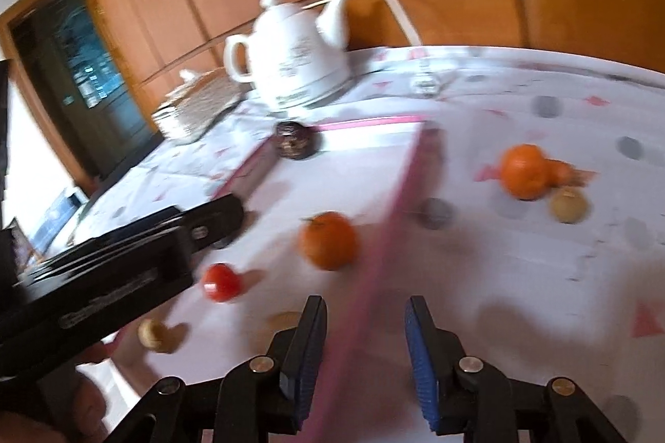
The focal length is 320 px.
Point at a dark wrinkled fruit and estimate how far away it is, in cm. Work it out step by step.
Pixel: (295, 139)
Opposite edges: (298, 122), (298, 160)
Apparent span = 160 - 122 = 38 px
True span ≈ 4.0 cm
Distance from the camera = focal length · true span / apparent span = 320 · 4.0 / 38 = 33.7 cm
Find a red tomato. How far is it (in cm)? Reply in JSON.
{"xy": [221, 282], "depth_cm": 20.6}
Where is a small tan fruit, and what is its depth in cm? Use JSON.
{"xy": [569, 204], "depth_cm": 17.9}
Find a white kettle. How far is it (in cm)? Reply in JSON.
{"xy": [295, 62], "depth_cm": 39.7}
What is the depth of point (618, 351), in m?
0.119
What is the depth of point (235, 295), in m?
0.215
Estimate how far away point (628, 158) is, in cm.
21.1
